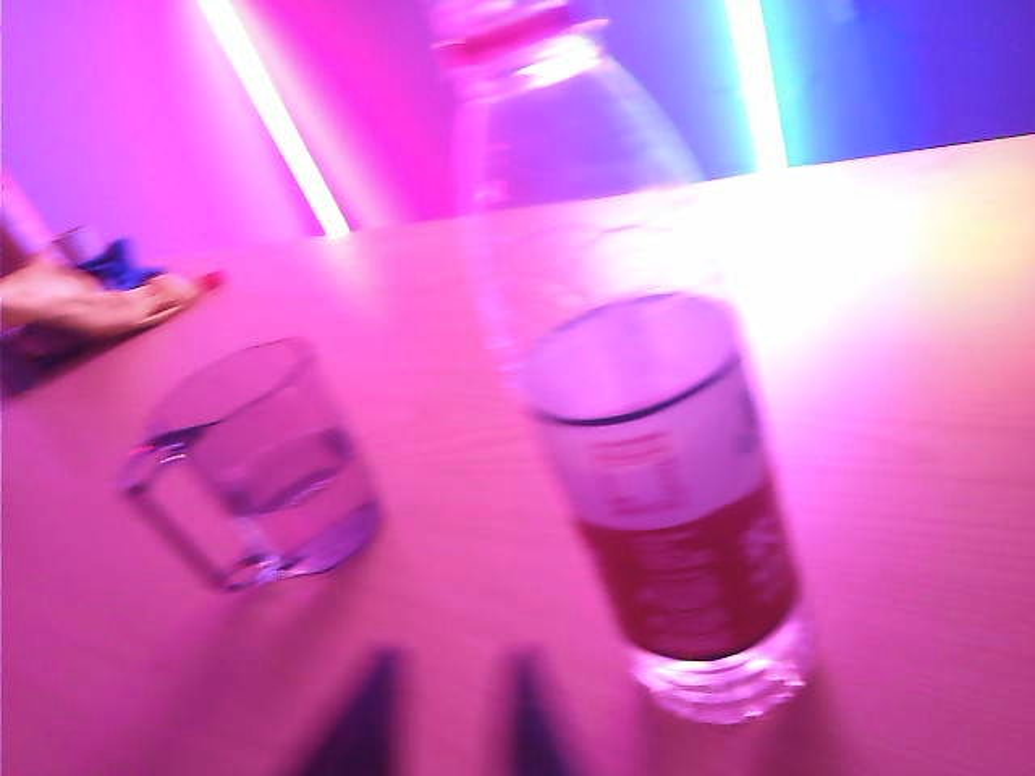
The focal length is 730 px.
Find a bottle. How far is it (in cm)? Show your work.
Pixel: (612, 327)
Opposite edges: (510, 380), (735, 325)
Span in pixels = √((735 - 510)² + (380 - 325)²) = 232 px
Physical span ≈ 5.7 cm
Depth = focal length × physical span / span in pixels = 730 × 5.7 / 232 = 17.9 cm
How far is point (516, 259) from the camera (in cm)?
16.8
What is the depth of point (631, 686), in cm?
26.8
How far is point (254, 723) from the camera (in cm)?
30.9
